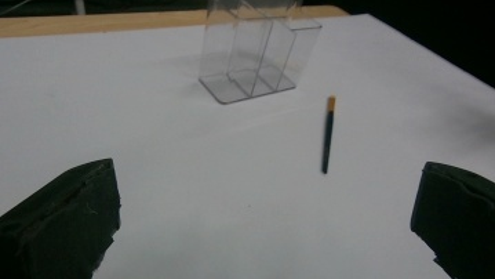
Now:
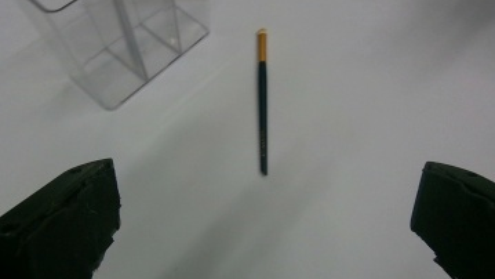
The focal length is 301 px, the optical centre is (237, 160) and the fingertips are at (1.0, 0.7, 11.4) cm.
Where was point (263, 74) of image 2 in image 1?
[331, 118]
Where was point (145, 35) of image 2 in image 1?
[254, 75]
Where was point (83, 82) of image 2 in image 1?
[206, 84]
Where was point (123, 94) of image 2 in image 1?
[232, 98]
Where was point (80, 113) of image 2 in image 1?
[199, 101]
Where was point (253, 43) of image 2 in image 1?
[325, 101]
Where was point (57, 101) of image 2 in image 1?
[184, 90]
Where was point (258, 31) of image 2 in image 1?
[330, 96]
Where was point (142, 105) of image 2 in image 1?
[241, 111]
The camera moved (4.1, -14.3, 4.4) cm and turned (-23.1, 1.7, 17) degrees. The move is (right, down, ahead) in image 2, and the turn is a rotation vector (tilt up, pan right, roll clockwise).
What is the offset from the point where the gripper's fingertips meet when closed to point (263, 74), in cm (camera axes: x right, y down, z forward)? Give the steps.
Match in image 1: (331, 118)
Lens distortion: small
Without the rotation = (331, 118) rotated by (23.1, -1.7, -17) degrees = (298, -49)
Parallax in y = -49 - 74 = -123 px
Pixels from centre = -49 - 160 = -209 px
Depth = (focal length * move down - pixels from centre * move ahead) / parallax = (301 * (-14.3) - (-209) * 4.4) / (-123) = (-4304.3 - (-919.6)) / (-123) = -3384.7 / (-123) = 27.5 cm
Right of the camera = (x - centre x) * depth / focal length = (263 - 237) * 27.5 / 301 = 2.4 cm
Down from the camera = (y - centre y) * depth / focal length = (74 - 160) * 27.5 / 301 = -7.9 cm
Offset = (right, down, depth) - fingertips = (2.4, -7.9, 27.5) - (1.0, 0.7, 11.4) = (1.4, -8.6, 16.1) cm
Between the fingers? no
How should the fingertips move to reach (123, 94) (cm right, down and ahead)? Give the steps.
Match in image 1: (232, 98)
Lens distortion: small
Without the rotation = (232, 98) rotated by (23.1, -1.7, -17) degrees = (180, -40)
Parallax in y = -40 - 94 = -134 px
Pixels from centre = -40 - 160 = -200 px
Depth = (focal length * move down - pixels from centre * move ahead) / parallax = (301 * (-14.3) - (-200) * 4.4) / (-134) = (-4304.3 - (-880)) / (-134) = -3424.3 / (-134) = 25.6 cm
Right of the camera = (x - centre x) * depth / focal length = (123 - 237) * 25.6 / 301 = -9.7 cm
Down from the camera = (y - centre y) * depth / focal length = (94 - 160) * 25.6 / 301 = -5.6 cm
Offset = (right, down, depth) - fingertips = (-9.7, -5.6, 25.6) - (1.0, 0.7, 11.4) = (-10.7, -6.3, 14.2) cm
Between the fingers? no
